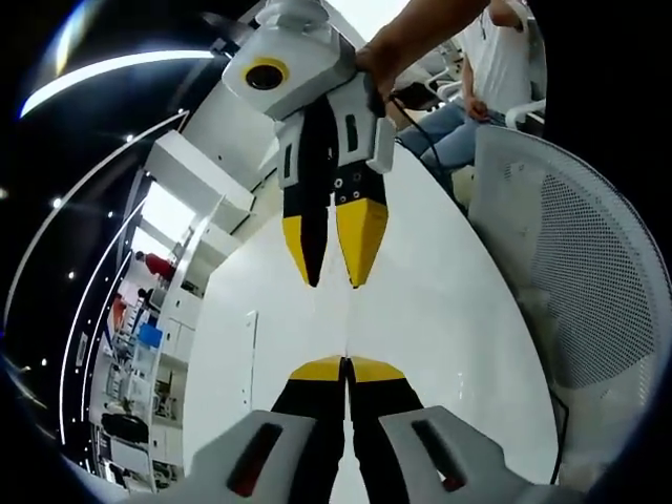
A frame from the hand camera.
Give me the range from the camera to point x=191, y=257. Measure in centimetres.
253.3

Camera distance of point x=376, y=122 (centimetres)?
11.3

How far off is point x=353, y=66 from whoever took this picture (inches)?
4.2

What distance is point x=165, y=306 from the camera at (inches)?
95.6

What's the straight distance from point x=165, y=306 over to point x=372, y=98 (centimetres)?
360.3

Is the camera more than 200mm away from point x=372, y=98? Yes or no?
no

